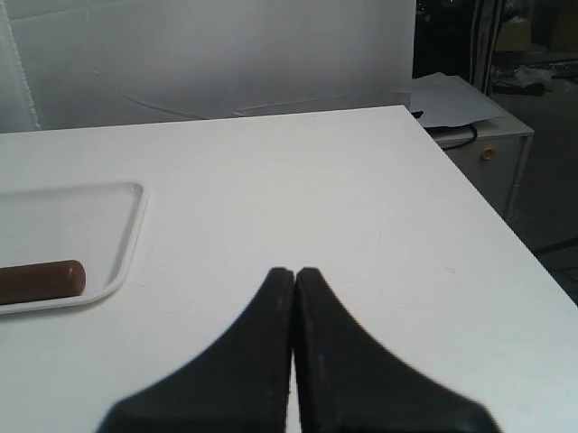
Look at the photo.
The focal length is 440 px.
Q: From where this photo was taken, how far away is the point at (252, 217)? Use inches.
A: Its depth is about 18.3in.
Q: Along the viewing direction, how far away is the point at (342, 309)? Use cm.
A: About 9.3cm from the camera.
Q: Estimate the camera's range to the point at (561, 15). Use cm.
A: 265.1cm.
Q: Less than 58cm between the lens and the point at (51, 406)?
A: Yes.
